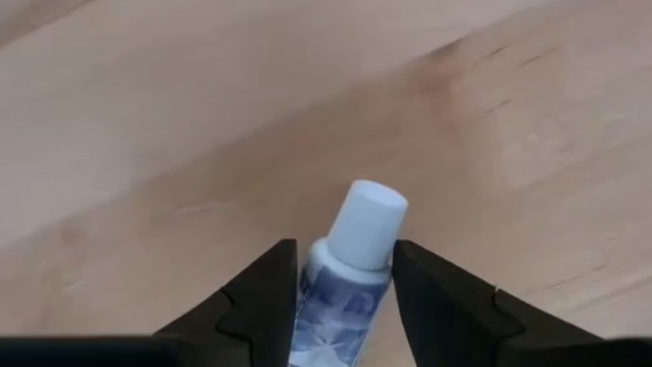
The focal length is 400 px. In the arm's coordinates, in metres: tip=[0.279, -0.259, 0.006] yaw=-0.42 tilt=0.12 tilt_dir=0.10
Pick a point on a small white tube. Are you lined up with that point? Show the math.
Small white tube: pixel (339, 293)
Going straight down, the gripper lands at: (347, 260)
Offset right in the picture ≈ -0.004 m
Offset up in the picture ≈ -0.005 m
Picture right, in the arm's axes = (cos(yaw), sin(yaw)) = (cos(-0.42), sin(-0.42)) = (0.913, -0.408)
Picture up, in the arm's axes = (-sin(yaw), cos(yaw)) = (0.408, 0.913)
Move = offset right × picture right + offset up × picture up = -0.004 × (0.913, -0.408) + (-0.005) × (0.408, 0.913) = (-0.006, -0.003) m
Goal = tip + move = (0.279, -0.259) + (-0.006, -0.003) = (0.273, -0.262) m
Length of the move = √((-0.006)² + (-0.003)²) = 0.007 m
Lined up (within 0.02 m)? 0.007 < 0.02, so yes
